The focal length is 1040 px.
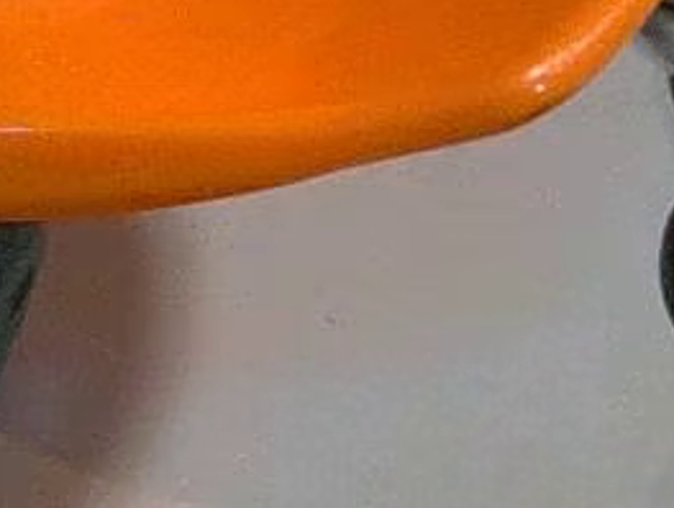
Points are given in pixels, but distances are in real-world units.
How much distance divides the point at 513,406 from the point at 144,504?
6.0 cm

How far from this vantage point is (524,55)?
0.274 ft

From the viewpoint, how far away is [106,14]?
132 millimetres

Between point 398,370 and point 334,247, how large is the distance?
0.030 metres

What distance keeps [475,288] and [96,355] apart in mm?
68

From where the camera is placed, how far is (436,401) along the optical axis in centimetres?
16.7

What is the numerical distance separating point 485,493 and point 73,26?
0.286 feet

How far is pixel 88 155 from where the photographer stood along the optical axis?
6.6 cm

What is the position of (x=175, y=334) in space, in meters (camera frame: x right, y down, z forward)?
(-0.026, 0.013, 0.169)

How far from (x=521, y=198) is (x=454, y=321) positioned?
41 mm

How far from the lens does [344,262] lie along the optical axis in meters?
0.188

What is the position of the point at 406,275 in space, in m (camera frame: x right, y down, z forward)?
(0.012, 0.003, 0.188)

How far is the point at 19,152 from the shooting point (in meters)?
0.064

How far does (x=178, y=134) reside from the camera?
68 millimetres

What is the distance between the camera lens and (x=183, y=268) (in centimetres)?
18.0

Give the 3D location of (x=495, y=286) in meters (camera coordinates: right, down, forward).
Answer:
(0.028, 0.005, 0.189)

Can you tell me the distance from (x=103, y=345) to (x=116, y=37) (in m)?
0.057

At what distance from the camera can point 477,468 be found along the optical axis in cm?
15.8
